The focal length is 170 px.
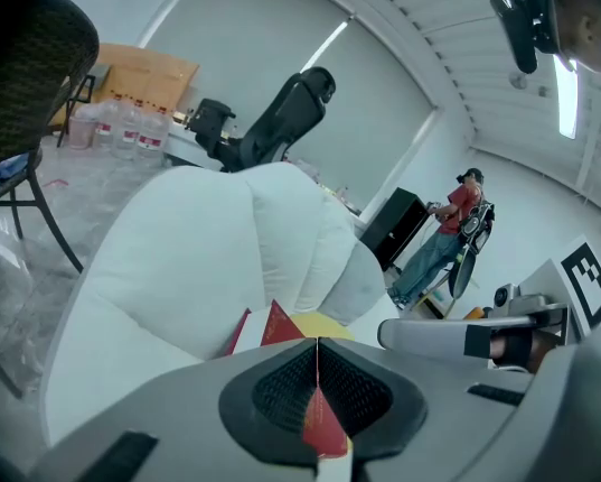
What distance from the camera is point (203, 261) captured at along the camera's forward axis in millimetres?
184

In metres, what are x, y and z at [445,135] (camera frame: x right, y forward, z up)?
(2.152, 1.814, 1.660)

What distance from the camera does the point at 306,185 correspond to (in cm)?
40.9

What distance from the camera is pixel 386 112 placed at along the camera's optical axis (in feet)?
5.845

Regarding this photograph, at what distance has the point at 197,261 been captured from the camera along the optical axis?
6.97 inches

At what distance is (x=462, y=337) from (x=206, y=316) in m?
0.238

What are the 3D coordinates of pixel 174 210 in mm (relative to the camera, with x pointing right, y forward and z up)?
(-138, 164, 35)

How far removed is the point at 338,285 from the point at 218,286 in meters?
0.439

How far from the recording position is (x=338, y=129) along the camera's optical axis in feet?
6.026

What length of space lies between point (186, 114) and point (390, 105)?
2.431m

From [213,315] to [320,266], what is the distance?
1.120 feet

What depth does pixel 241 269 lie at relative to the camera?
0.814ft

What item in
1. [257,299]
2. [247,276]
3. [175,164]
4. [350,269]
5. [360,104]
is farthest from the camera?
[360,104]

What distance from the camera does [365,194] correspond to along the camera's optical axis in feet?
7.653

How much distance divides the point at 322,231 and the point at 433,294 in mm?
1977

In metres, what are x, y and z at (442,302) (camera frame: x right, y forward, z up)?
(1.619, 1.485, -0.691)

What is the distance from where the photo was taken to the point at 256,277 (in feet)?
0.978

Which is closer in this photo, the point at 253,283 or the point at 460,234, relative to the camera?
the point at 253,283

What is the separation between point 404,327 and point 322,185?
2217 millimetres

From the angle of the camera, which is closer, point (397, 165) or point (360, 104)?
point (360, 104)

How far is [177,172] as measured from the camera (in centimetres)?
18.0

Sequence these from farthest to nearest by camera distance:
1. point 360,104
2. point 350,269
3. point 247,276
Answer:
1. point 360,104
2. point 350,269
3. point 247,276

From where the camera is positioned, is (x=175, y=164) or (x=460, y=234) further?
(x=175, y=164)
